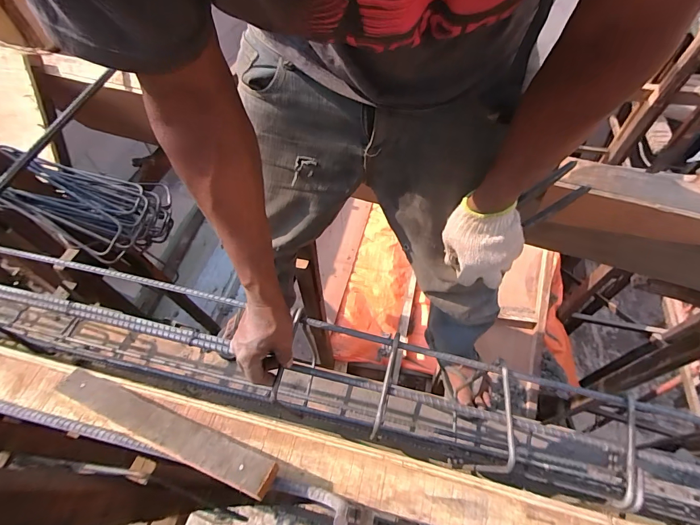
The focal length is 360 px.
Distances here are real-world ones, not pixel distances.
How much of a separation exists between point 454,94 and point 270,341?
365 millimetres

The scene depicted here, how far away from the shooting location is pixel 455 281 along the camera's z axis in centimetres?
60.8

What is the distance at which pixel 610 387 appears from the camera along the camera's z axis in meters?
1.48

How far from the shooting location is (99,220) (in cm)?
96.4

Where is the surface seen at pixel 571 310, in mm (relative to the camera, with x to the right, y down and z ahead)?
(1322, 287, 2154)

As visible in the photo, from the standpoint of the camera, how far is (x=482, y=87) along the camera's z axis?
1.331 ft

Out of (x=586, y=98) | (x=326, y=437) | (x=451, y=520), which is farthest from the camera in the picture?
(x=326, y=437)

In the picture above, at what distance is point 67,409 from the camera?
1.677 ft

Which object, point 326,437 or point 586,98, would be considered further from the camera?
point 326,437

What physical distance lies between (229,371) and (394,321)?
1.36 meters

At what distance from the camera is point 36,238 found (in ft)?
4.24

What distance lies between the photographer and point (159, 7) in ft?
0.77

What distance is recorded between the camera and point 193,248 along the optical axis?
7.803ft

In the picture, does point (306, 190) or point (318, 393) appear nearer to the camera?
point (306, 190)

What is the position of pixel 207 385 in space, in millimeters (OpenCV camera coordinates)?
(-355, 307, 899)

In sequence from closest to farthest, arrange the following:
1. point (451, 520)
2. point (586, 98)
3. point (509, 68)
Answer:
point (586, 98) < point (509, 68) < point (451, 520)

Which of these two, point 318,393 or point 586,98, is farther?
point 318,393

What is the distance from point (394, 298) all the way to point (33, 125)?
1778 mm

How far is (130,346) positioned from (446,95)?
3.299ft

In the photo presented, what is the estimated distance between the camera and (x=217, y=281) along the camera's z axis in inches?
91.48

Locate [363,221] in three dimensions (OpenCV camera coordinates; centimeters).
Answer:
(9.5, -27.8, 246.9)

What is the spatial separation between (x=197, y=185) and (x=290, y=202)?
22.4 centimetres

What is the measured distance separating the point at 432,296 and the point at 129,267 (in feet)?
3.54
